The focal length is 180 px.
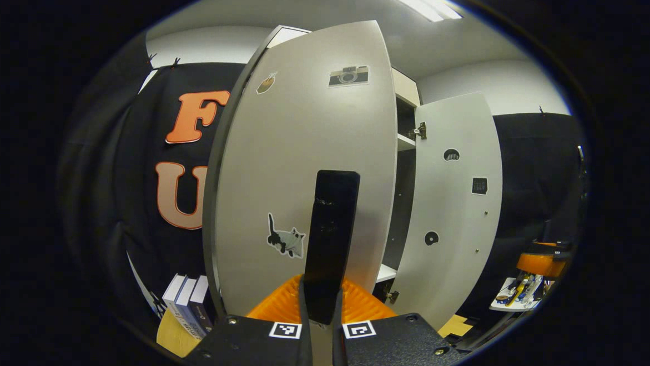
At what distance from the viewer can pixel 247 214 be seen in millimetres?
160

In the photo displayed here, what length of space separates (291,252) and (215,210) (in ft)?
0.304

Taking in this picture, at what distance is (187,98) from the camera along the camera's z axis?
14.59 inches

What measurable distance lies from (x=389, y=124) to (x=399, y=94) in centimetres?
24.8

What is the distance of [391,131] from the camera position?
0.458 ft

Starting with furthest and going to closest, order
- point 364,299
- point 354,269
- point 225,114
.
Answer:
point 225,114
point 354,269
point 364,299

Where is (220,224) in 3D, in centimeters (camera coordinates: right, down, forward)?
(-11.1, 4.9, 16.1)

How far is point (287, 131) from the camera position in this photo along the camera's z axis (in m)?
0.161

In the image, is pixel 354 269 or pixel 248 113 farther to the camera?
pixel 248 113

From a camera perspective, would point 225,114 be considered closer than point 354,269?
No

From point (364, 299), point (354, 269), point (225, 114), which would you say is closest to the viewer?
point (364, 299)

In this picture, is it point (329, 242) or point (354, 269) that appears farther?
point (354, 269)

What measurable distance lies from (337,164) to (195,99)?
21.93 inches

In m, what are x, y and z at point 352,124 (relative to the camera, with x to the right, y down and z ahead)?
(0.025, -0.060, 0.149)

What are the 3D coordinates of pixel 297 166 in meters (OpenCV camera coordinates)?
(-0.024, -0.016, 0.156)

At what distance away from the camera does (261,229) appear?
15.8cm

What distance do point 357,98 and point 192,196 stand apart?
47.1 cm

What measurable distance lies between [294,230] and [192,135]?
0.468 meters

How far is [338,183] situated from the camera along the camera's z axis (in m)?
0.110

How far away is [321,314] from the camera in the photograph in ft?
0.329

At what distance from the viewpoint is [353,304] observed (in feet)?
0.280

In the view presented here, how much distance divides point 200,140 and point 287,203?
1.409 ft

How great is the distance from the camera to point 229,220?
160mm
